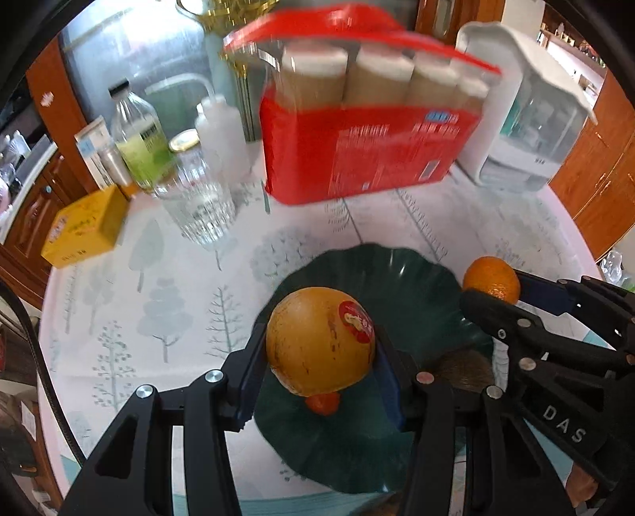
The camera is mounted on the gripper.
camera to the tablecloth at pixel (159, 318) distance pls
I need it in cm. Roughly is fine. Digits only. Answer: 23
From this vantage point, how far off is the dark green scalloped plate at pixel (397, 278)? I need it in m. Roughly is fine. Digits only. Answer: 0.24
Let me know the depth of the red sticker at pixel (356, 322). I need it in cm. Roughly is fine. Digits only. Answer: 10
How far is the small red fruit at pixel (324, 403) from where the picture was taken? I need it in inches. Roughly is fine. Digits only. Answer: 7
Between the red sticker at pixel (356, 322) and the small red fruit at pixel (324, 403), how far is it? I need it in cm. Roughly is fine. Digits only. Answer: 11
